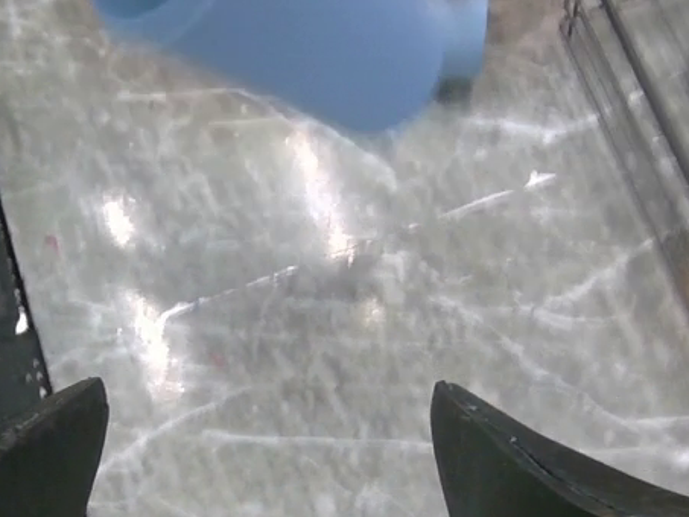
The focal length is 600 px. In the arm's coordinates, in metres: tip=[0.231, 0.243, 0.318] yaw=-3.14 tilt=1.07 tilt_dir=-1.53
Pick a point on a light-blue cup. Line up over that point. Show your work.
Light-blue cup: pixel (338, 37)
Where the gripper would land: (315, 426)
Gap right in the image ≈ 0.020 m
Gap up in the image ≈ 0.126 m
Image right, in the arm's axes = (cos(yaw), sin(yaw)) = (cos(-3.14), sin(-3.14)) = (-1.000, -0.002)
Image up, in the arm's axes = (-sin(yaw), cos(yaw)) = (0.002, -1.000)
Move = gap right × image right + gap up × image up = 0.020 × (-1.000, -0.002) + 0.126 × (0.002, -1.000) = (-0.020, -0.126) m
Target = tip + move = (0.231, 0.243) + (-0.020, -0.126) = (0.211, 0.117) m
Length of the move = √((-0.020)² + (-0.126)²) = 0.128 m
Already lined up (within 0.02 m)? 0.128 ≥ 0.02, so no
